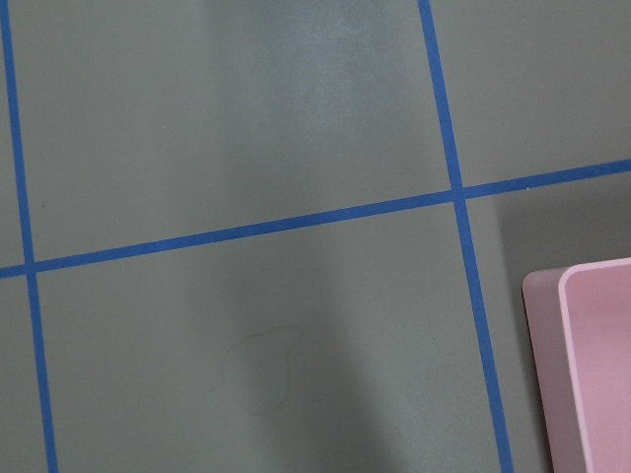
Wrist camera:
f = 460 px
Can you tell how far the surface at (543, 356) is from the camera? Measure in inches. approx. 13 in
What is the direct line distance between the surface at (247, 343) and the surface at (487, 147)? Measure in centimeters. approx. 27 cm
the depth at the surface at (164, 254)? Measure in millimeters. approx. 417 mm
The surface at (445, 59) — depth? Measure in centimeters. approx. 40 cm
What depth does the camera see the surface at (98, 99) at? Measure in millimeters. approx. 433 mm
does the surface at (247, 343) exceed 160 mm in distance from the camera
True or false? true
